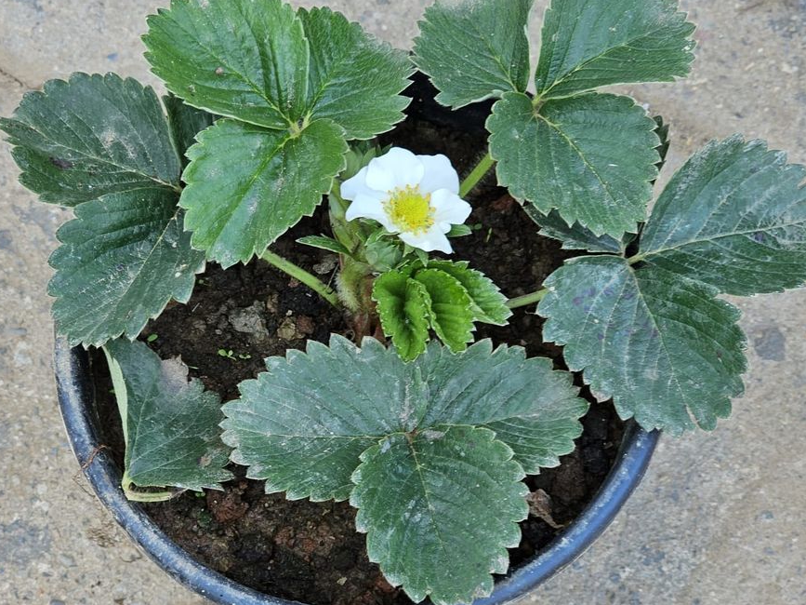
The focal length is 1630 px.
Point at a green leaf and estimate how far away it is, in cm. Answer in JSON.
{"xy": [422, 411], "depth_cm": 41.8}
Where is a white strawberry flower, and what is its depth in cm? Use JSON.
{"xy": [408, 197], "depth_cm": 39.3}
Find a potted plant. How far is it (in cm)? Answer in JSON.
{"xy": [394, 289], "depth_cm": 38.6}
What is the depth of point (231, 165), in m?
0.39
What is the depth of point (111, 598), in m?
0.55
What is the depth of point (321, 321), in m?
0.47
